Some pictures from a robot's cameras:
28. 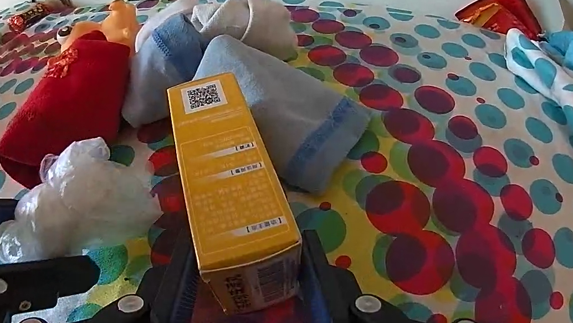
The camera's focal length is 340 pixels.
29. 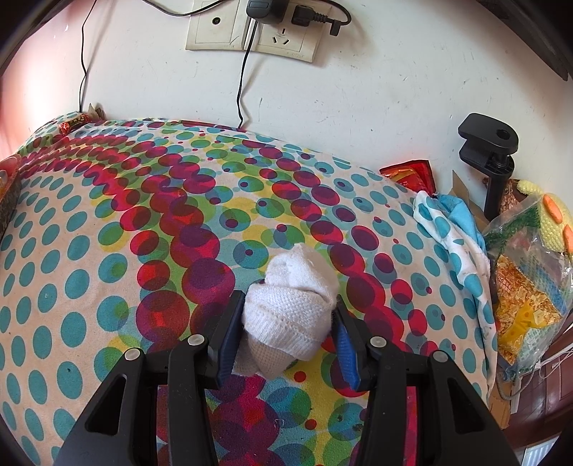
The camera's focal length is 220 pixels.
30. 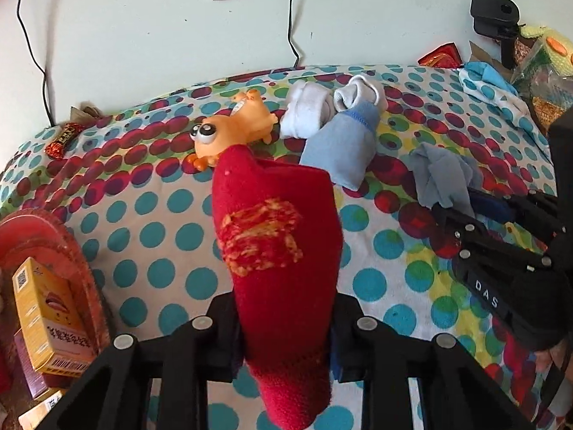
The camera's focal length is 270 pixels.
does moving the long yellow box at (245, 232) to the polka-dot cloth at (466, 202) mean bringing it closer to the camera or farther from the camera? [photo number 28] farther
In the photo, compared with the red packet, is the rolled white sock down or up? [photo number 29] down
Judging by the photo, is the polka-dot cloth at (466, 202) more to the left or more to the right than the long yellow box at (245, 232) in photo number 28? right
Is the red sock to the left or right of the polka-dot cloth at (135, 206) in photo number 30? right
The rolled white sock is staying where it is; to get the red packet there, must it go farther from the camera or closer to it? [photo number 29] closer
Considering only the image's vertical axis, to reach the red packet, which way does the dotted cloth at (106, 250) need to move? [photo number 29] up
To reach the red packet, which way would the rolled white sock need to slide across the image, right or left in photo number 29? right
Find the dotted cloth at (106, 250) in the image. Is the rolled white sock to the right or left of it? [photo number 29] right
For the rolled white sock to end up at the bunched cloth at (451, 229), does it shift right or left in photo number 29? right
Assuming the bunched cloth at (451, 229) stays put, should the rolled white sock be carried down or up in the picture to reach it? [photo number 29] up
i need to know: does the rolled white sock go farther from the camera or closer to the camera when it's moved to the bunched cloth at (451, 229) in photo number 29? farther
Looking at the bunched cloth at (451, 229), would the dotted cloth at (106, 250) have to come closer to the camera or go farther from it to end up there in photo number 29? farther
